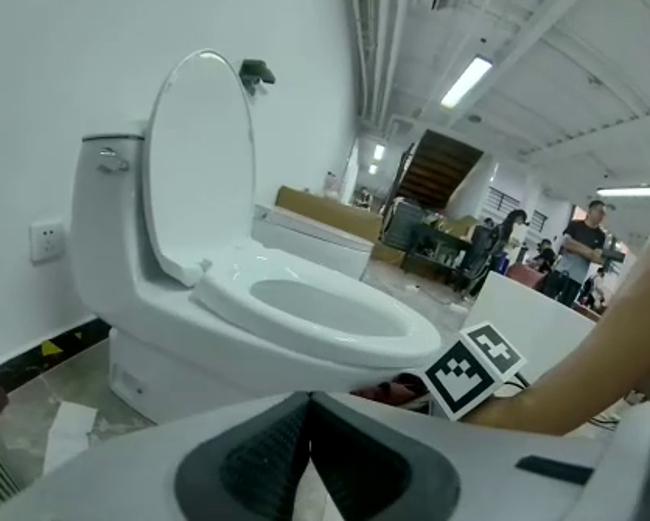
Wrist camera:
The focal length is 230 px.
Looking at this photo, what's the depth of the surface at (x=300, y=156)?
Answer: about 2.02 metres
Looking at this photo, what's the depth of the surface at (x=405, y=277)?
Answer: about 3.47 metres
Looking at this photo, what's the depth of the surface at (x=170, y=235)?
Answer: about 0.33 metres
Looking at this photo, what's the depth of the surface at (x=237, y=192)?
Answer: about 0.53 metres
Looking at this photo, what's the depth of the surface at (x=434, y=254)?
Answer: about 4.01 metres
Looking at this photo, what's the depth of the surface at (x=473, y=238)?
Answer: about 3.68 metres
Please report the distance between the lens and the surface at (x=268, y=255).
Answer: about 0.55 metres
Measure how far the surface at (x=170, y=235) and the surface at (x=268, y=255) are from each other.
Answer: about 0.25 metres
